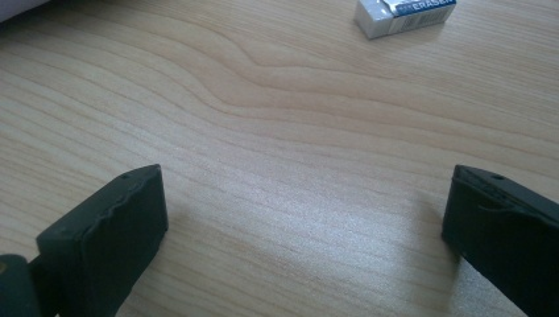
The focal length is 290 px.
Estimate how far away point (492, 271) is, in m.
0.070
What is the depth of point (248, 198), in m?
0.101
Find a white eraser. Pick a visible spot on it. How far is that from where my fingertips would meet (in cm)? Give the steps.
Where the fingertips would meet: pixel (301, 175), depth ≈ 11.2 cm
White eraser: pixel (385, 16), depth ≈ 12.8 cm
Forward = object depth - fingertip depth = 12.8 - 11.2 = 1.6 cm
Right of the fingertips ≈ 3.9 cm
Down from the fingertips ≈ -7.0 cm
Distance = √(forward² + right² + down²) = √(1.6² + 3.9² + (-7.0)²) = 8.2 cm
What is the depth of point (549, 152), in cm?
10.9
